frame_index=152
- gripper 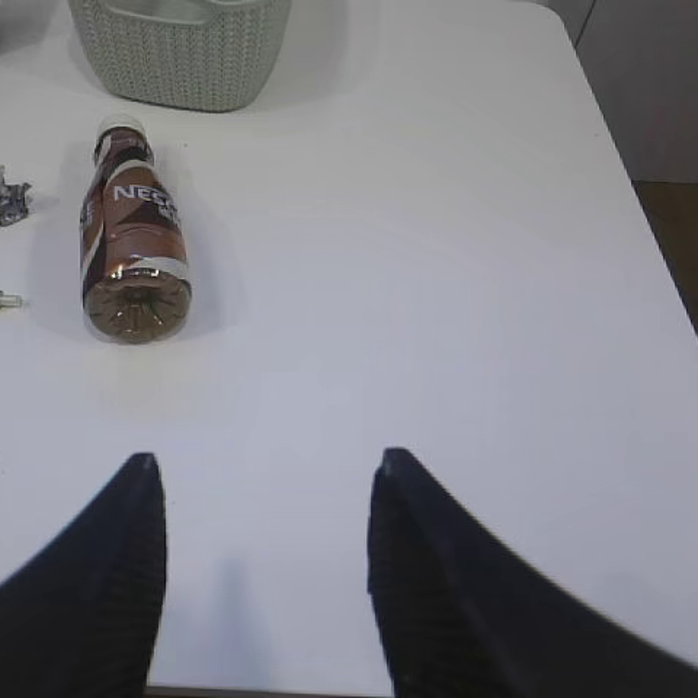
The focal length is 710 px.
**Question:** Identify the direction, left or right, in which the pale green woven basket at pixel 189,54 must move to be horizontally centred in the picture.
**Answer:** Right.

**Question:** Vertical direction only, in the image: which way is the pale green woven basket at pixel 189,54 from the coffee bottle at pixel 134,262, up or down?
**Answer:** Up.

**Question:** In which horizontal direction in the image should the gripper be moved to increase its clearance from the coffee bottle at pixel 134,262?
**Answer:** Right.

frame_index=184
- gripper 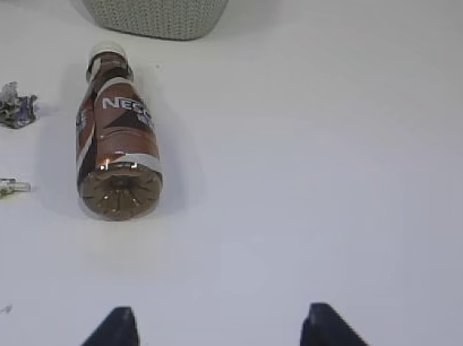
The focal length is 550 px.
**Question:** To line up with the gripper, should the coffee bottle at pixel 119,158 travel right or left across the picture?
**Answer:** Right.

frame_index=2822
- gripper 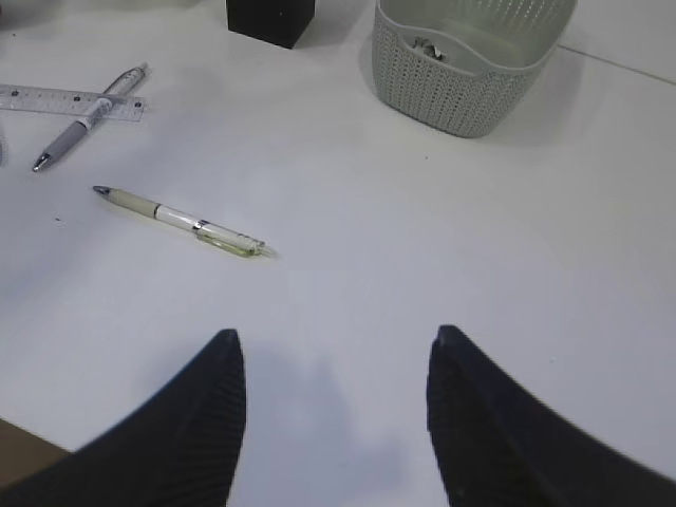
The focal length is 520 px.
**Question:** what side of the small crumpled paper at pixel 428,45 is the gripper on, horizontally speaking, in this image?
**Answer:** Left.

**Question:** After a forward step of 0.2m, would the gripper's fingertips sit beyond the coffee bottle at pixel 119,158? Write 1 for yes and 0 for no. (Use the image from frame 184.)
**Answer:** 0

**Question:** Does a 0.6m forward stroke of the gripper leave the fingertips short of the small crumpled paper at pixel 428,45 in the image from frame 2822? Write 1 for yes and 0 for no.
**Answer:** 0

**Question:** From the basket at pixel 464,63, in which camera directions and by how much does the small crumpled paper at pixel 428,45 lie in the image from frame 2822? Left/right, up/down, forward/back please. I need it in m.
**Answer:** Left by 0.029m, up by 0.015m, forward by 0.001m.

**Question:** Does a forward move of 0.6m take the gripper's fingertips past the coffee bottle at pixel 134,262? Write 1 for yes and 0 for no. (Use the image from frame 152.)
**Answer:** 1

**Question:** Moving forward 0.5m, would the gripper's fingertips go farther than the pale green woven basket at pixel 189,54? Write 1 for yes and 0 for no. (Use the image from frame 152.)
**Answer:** 1

